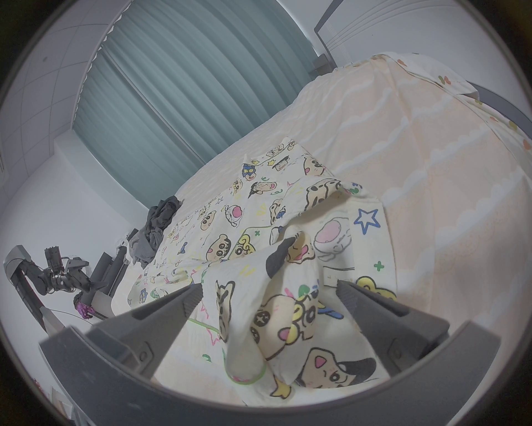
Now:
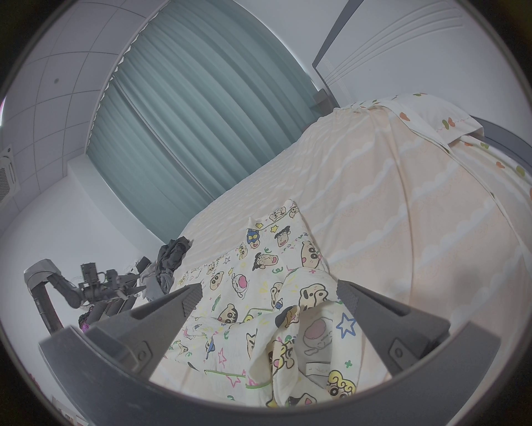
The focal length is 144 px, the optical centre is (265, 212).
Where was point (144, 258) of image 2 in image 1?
[134, 230]
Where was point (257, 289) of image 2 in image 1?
[253, 212]
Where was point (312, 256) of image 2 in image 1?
[317, 165]
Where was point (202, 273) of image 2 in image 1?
[193, 219]
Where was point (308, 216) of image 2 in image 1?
[308, 145]
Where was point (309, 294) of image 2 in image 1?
[318, 187]
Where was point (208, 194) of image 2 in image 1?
[200, 158]
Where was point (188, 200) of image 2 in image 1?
[178, 167]
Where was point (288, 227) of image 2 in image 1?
[286, 157]
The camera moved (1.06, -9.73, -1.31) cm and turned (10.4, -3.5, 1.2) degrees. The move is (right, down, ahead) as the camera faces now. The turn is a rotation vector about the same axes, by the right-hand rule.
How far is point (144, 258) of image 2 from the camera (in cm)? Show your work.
In image 1: (134, 230)
Lens distortion: too large to triangulate
Depth by eye ≈ 197.5 cm
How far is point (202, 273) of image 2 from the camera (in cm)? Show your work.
In image 1: (193, 219)
Lens distortion: too large to triangulate
Depth by eye ≈ 42.7 cm
